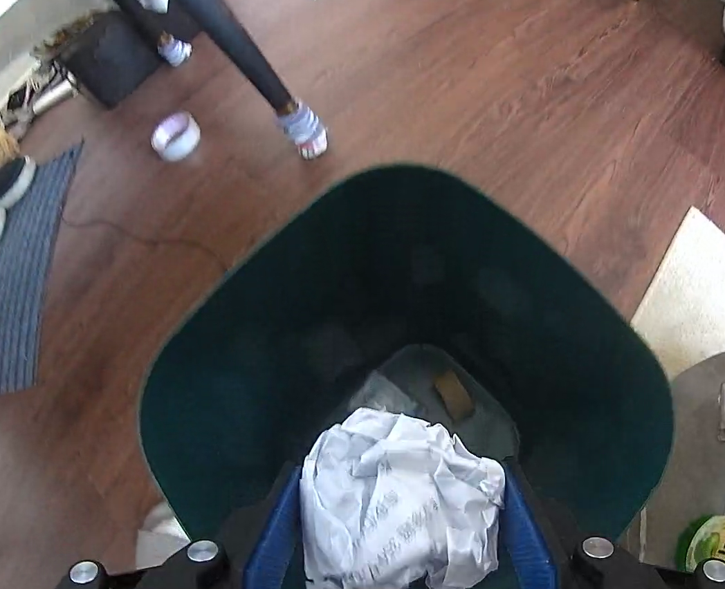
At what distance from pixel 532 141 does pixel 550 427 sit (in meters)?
0.425

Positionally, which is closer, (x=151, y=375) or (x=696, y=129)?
(x=151, y=375)

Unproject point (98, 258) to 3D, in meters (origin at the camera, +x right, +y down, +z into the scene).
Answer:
(-0.454, -0.077, 0.630)

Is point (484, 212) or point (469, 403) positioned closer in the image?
point (484, 212)

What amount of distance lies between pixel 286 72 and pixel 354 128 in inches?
8.93

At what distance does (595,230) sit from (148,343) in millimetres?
624

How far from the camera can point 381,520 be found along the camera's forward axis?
0.084 metres

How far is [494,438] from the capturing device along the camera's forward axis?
1.356ft

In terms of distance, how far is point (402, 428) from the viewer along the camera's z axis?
0.341 ft

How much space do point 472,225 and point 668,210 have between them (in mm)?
456

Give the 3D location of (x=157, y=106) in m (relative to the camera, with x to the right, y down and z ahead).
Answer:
(-0.435, -0.409, 0.762)

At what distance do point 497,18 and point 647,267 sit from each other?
1.930 feet

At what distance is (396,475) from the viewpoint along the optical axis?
3.65 inches

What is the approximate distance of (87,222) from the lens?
0.674 meters

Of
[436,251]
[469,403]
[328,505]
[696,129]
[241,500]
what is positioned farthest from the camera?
[696,129]

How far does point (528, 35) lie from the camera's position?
664 mm

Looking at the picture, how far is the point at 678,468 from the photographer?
0.257m

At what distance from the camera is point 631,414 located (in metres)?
0.185

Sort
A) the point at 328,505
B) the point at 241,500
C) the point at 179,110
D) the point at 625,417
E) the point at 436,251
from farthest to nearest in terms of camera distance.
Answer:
1. the point at 179,110
2. the point at 436,251
3. the point at 241,500
4. the point at 625,417
5. the point at 328,505

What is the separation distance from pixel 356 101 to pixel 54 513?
82.3 centimetres

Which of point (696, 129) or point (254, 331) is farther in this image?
point (696, 129)

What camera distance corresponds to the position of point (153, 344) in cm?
54.2

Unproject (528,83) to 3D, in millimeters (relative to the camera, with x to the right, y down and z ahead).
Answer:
(264, -364, 609)
